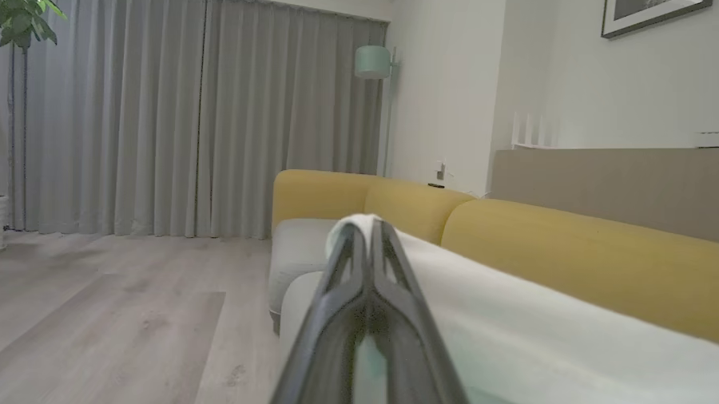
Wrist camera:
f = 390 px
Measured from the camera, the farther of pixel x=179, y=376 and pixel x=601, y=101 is pixel x=601, y=101.
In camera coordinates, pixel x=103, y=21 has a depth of 10 feet.
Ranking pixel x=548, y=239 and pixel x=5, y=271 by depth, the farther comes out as pixel x=5, y=271.
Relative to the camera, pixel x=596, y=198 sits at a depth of 4 feet.
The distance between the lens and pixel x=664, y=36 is 4 feet.
